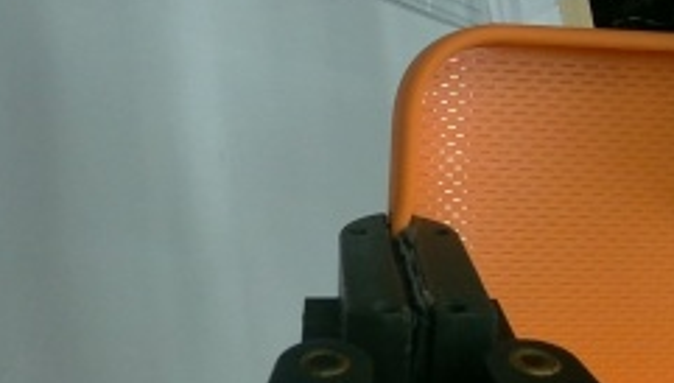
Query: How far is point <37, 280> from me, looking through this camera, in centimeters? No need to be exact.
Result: 19 cm.
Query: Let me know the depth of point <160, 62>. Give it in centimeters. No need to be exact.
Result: 24 cm.
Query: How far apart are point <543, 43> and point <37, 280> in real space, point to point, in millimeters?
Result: 164 mm.
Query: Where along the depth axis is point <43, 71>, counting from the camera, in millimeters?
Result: 206 mm.
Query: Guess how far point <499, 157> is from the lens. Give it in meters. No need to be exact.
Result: 0.10 m.
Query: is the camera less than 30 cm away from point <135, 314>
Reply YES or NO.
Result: YES.
